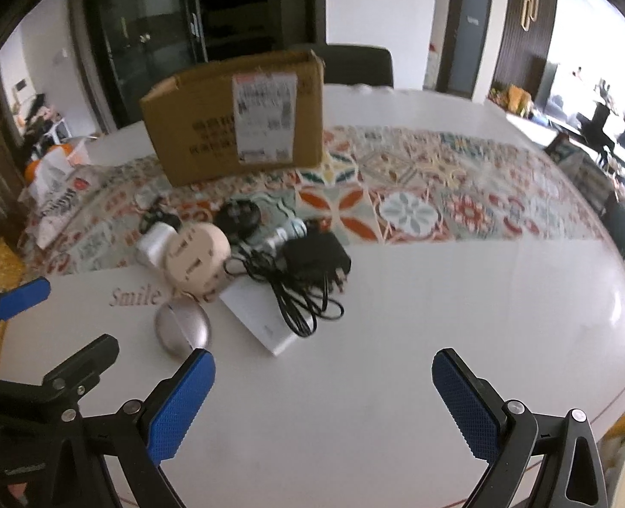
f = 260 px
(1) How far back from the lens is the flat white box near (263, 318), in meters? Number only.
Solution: 0.212
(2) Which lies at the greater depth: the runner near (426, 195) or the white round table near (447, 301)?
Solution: runner
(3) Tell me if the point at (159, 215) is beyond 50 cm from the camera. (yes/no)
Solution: no
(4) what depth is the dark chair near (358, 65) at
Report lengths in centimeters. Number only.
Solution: 72.0
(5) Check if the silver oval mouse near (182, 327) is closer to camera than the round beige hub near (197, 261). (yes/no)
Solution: yes
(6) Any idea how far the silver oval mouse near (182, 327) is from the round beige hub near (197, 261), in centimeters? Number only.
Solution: 6.4
